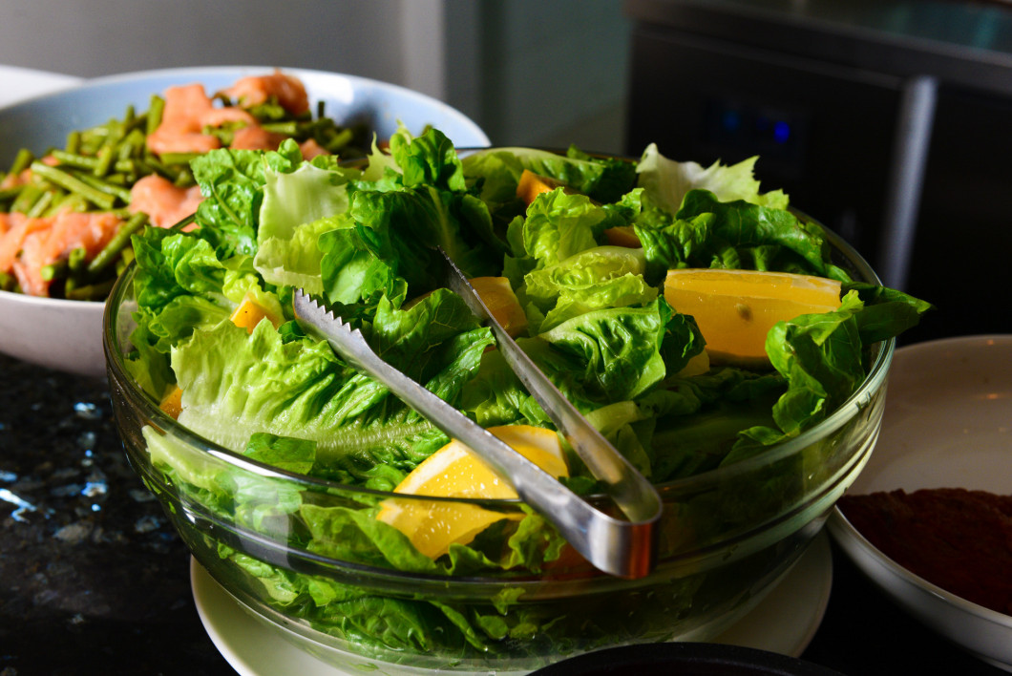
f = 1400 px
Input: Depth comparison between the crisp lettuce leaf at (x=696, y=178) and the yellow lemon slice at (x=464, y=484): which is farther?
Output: The crisp lettuce leaf.
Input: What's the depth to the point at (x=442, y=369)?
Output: Around 505 mm.
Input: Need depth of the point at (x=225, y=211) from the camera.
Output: Around 608 mm.
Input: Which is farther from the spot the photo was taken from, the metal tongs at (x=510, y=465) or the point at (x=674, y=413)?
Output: The point at (x=674, y=413).
